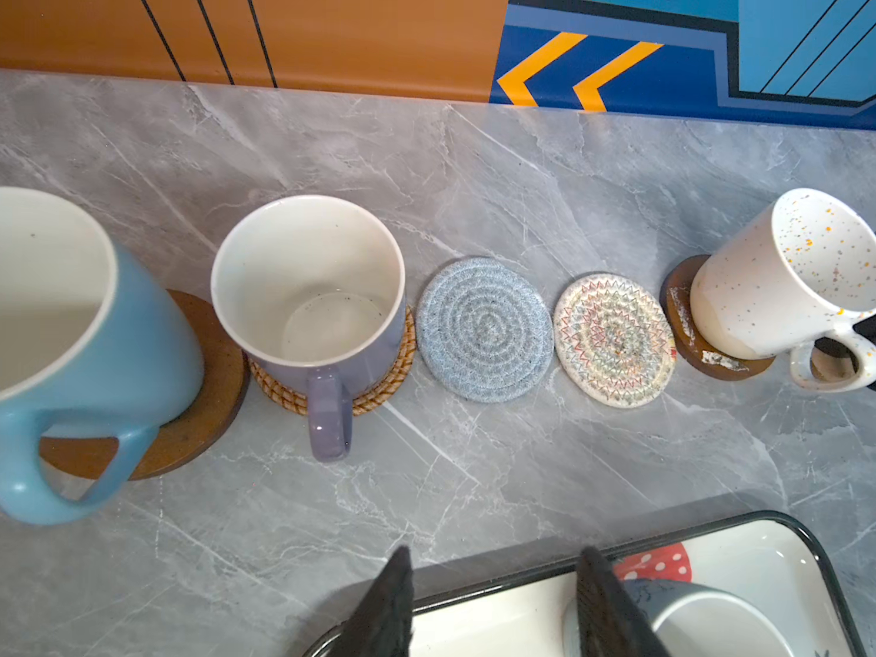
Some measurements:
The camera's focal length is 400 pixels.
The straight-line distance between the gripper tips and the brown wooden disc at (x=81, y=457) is 258 mm.
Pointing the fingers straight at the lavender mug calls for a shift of 113 mm left and 18 mm up.
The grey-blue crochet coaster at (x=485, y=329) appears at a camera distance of 295 mm.
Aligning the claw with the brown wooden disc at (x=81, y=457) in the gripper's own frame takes 225 mm left and 61 mm down.
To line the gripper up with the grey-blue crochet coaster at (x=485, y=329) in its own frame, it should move 5 mm left and 35 mm down.
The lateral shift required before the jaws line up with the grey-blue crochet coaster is 5 mm left.
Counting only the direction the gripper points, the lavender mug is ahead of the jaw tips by 179 mm.
